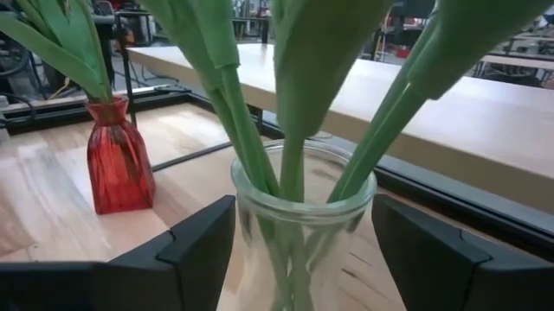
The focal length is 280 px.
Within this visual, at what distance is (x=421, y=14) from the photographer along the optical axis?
2.578m

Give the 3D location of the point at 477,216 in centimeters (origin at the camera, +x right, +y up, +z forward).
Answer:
(21.2, -6.4, 29.5)

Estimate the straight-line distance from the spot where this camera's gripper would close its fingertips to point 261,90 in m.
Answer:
0.084

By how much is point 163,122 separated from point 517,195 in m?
0.514

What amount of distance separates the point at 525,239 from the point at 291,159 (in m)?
0.306

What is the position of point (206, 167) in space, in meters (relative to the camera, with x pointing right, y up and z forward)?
(-0.096, -0.014, 0.375)

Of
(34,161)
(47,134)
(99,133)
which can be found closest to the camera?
(99,133)

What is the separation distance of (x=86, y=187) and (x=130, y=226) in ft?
0.325

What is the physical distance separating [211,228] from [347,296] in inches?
6.87

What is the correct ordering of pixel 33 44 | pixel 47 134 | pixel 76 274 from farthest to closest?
pixel 47 134
pixel 33 44
pixel 76 274

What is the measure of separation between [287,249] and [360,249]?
0.579 feet

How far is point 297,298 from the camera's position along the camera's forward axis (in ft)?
0.375

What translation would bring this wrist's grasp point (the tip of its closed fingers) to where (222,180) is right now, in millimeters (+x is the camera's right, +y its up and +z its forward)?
(-80, -11, 239)

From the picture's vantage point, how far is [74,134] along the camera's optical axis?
1.447 ft

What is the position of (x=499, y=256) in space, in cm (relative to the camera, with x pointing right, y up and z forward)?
(4.8, -2.2, 6.0)

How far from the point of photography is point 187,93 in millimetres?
620

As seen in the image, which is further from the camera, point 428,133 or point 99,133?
point 99,133

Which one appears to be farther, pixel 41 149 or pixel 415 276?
pixel 41 149

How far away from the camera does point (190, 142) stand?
0.442 m

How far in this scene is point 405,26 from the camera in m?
2.675

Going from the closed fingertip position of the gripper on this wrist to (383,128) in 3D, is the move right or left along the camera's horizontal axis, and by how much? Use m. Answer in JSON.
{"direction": "right", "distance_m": 0.022}

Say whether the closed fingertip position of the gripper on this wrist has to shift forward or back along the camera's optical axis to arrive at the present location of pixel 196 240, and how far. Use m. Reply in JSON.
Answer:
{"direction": "back", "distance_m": 0.041}

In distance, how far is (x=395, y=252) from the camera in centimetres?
8.9

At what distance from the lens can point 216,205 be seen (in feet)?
0.310

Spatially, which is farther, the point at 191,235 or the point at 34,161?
the point at 34,161

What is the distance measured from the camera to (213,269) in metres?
0.080

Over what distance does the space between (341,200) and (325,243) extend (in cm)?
1.7
